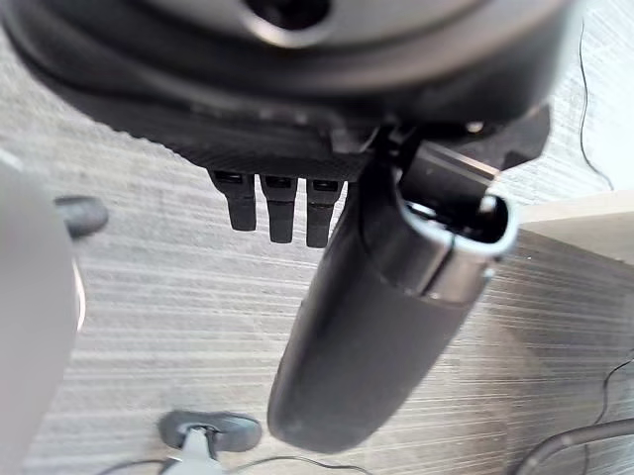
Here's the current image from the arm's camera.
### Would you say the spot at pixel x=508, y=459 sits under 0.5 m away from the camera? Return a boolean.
False

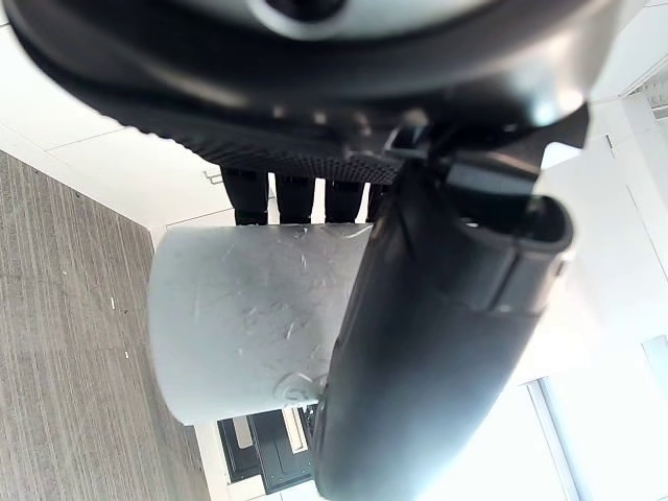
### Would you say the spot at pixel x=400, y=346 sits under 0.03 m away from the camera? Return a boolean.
False

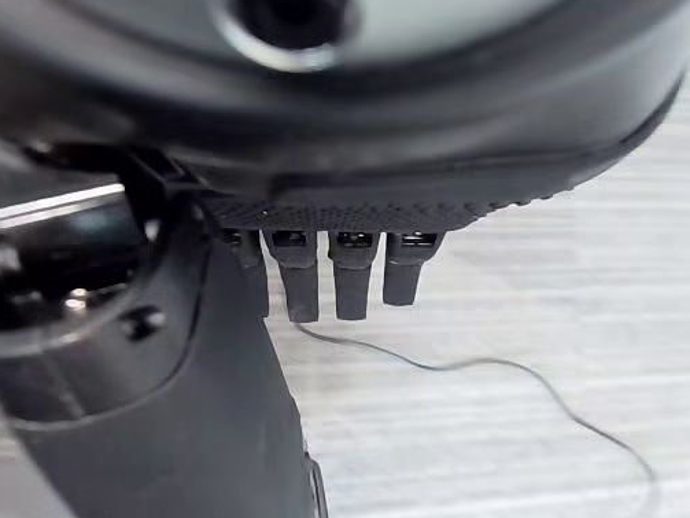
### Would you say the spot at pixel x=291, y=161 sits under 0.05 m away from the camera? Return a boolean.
False

